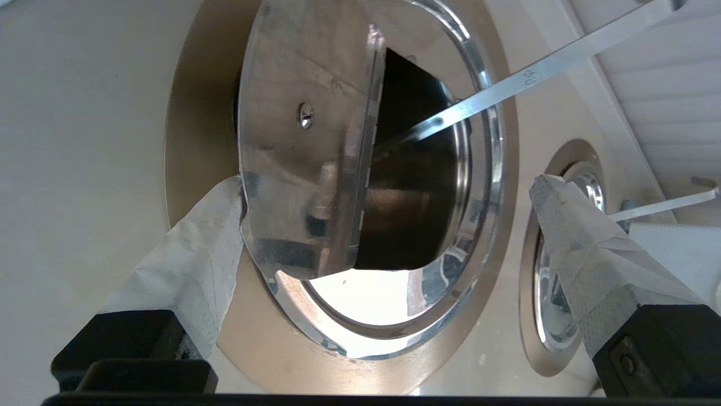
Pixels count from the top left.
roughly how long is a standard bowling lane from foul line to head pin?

60 feet, about 18.3 m

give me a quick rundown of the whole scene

Two round metal containers are set into a pale counter, each with a long metal handle sticking out. The larger one is partly covered by a shiny lid with a straight cut edge, leaving a dark opening. Two gripper fingers wrapped in whitish tape reach in from the bottom corners.

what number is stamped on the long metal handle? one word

60

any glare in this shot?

yes, bright reflections on the shiny metal

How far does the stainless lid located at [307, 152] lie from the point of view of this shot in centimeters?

18.1 cm

